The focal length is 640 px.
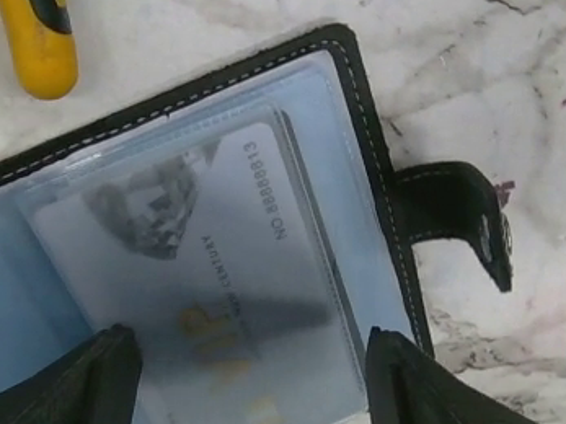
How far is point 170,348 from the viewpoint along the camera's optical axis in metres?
0.15

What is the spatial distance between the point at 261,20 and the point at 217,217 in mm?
44

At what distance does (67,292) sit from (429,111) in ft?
0.32

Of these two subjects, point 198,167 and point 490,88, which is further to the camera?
point 490,88

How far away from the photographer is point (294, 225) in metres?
0.15

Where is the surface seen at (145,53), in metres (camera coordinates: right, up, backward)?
(-0.029, 0.033, -0.137)

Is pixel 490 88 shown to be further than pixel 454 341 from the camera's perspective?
No

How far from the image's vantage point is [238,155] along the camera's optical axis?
0.14m

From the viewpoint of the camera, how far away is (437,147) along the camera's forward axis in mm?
167

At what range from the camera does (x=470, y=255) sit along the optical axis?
0.602ft

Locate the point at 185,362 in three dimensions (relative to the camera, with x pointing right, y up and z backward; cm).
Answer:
(-2.4, -3.7, -15.4)

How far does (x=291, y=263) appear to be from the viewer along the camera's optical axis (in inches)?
6.09

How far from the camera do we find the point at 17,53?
0.376 feet

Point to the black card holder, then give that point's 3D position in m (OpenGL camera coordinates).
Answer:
[359, 110], at (0.018, 0.024, -0.153)

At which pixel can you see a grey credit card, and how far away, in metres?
[217, 307], 0.151 metres

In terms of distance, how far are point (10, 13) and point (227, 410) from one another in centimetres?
10.5

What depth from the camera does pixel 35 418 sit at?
0.290 ft

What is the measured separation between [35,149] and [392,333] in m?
0.09

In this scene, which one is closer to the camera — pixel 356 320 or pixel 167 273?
pixel 167 273
